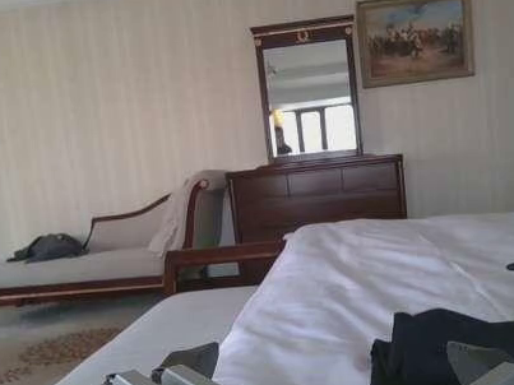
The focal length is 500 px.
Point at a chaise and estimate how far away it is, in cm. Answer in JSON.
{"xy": [98, 276], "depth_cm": 323.2}
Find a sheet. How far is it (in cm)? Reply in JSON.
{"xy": [300, 339], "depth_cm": 63.9}
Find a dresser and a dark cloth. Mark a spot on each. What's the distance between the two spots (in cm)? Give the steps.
Dresser: at (274, 198), depth ≈ 335.8 cm
Dark cloth: at (47, 246), depth ≈ 361.0 cm
Gap across the image ≈ 169.1 cm
Depth gap = 361.0 - 335.8 = 25.2 cm
Straight-line distance = sqrt(gap across the image^2 + depth gap^2) = sqrt(169.1^2 + 25.2^2) = 171.0 cm
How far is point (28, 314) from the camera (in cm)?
364.2
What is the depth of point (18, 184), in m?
3.933
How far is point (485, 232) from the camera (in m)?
1.302
